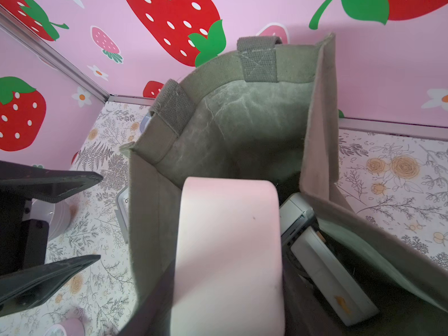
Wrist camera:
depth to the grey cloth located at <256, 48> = 15.5 cm
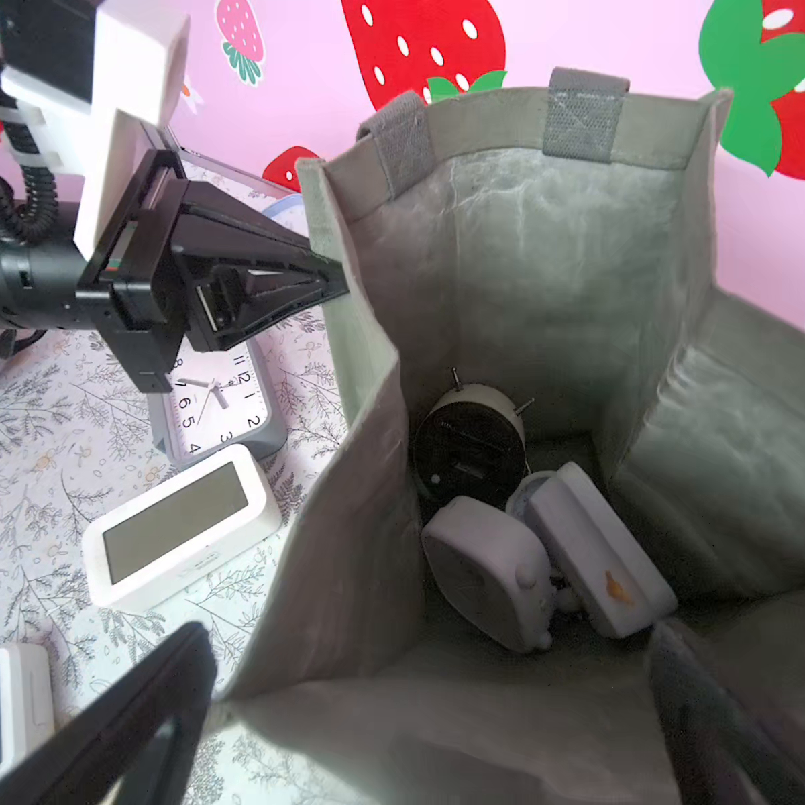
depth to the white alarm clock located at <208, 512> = 36.6 cm
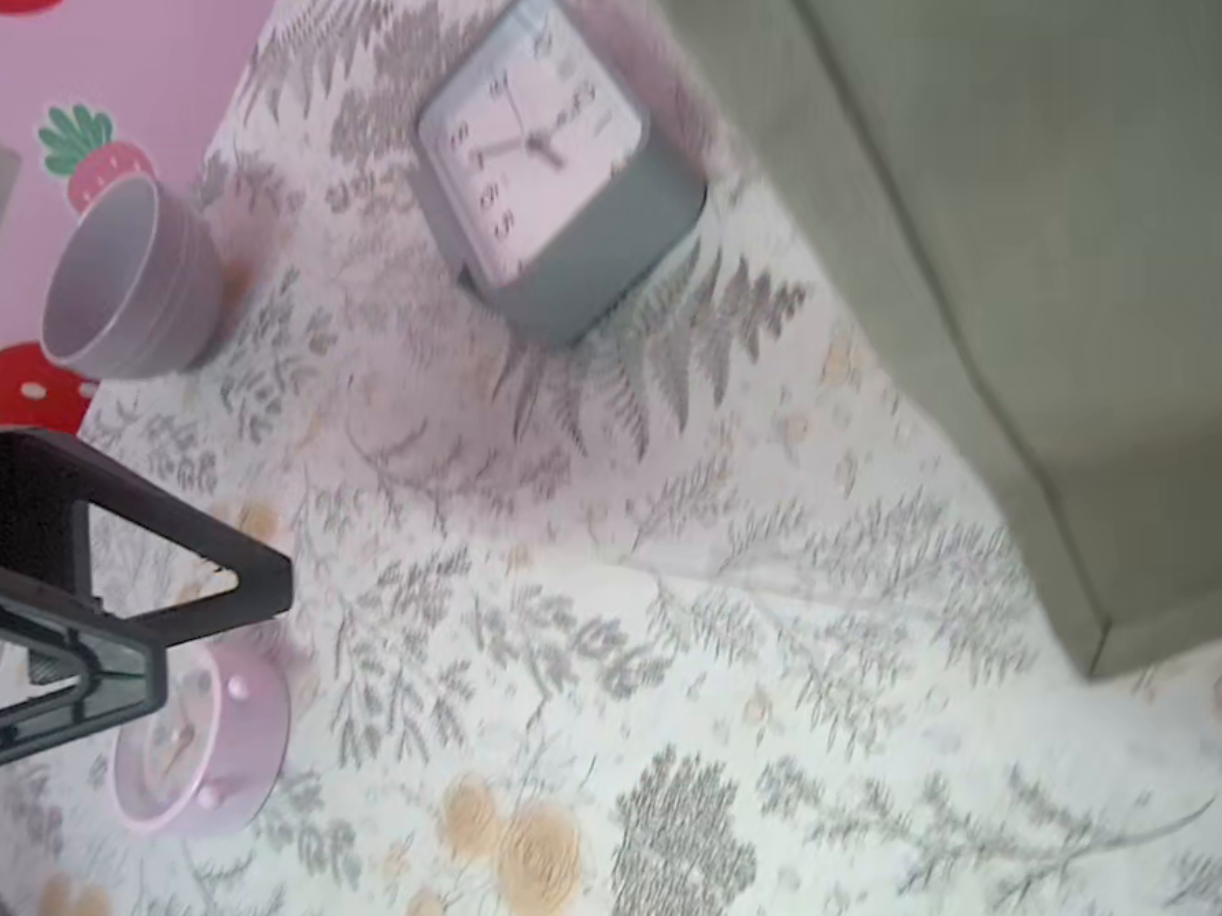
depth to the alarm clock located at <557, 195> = 39.8 cm
